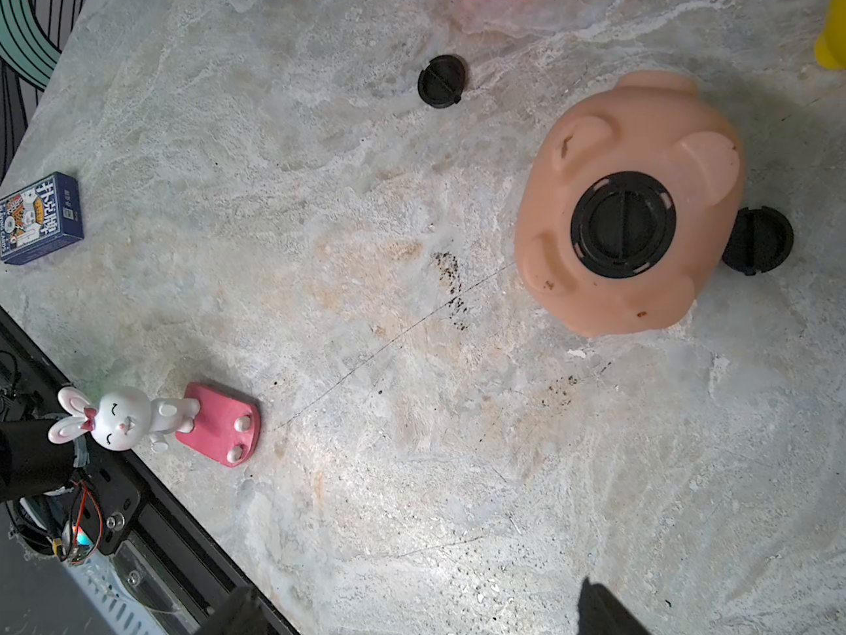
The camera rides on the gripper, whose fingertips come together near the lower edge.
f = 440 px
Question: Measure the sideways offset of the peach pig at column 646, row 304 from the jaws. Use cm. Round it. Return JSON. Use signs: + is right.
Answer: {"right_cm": 11}

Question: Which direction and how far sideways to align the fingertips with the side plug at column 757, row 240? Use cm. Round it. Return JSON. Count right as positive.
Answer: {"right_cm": 20}

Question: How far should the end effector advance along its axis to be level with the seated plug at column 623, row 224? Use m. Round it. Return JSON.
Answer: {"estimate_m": 0.14}

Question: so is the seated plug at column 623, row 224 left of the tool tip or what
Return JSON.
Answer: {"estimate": false}

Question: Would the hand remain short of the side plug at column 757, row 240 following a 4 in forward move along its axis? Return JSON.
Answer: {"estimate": true}

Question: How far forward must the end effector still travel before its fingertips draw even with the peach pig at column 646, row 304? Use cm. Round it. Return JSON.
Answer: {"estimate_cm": 13}

